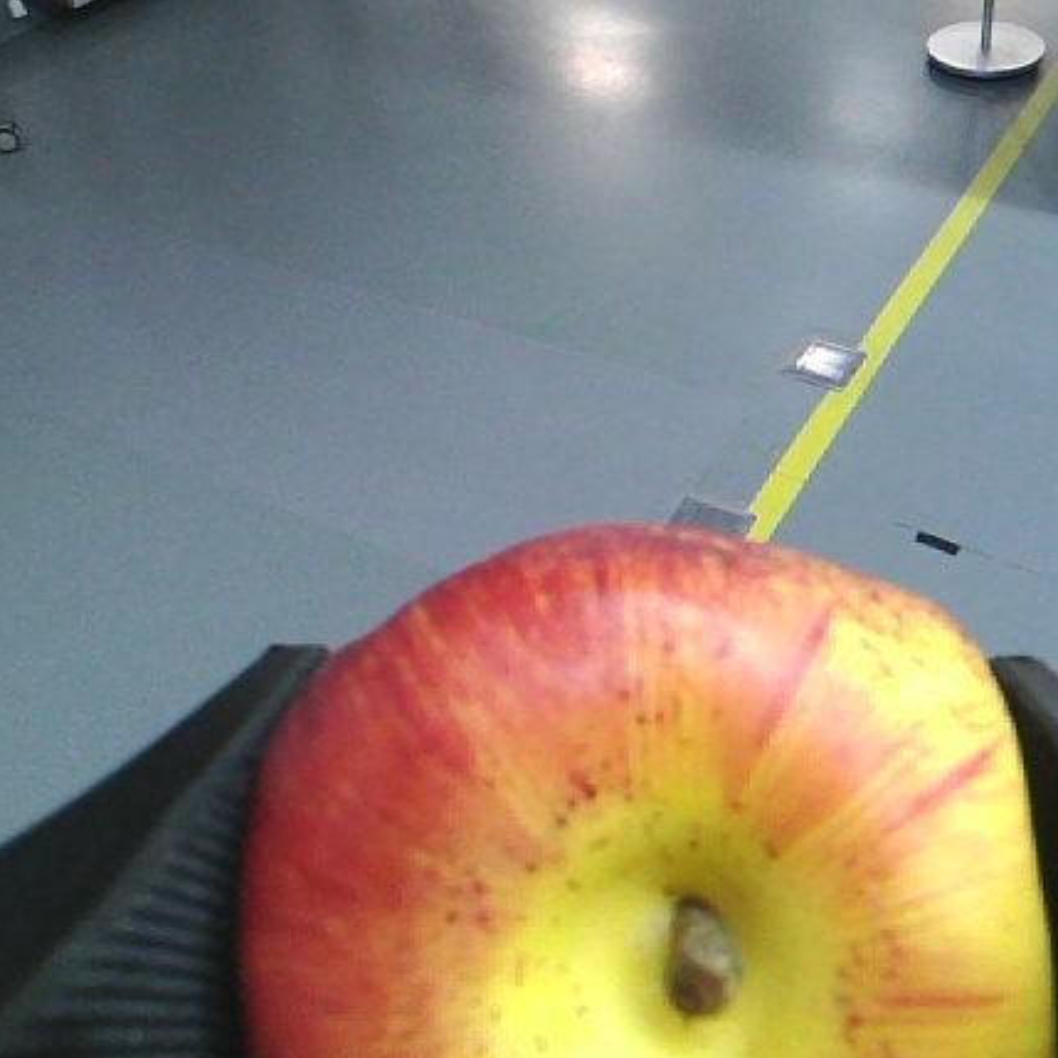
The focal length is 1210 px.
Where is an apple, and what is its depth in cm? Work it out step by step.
Position in the image: (654, 795)
Edge pixels: (255, 795), (1024, 795)
Span in pixels = 1024 - 255 = 769 px
True span ≈ 6.1 cm
Distance from the camera = focal length * true span / span in pixels = 1210 * 6.1 / 769 = 9.6 cm
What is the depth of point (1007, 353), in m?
2.06
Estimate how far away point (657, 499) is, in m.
1.84
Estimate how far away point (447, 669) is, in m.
0.10
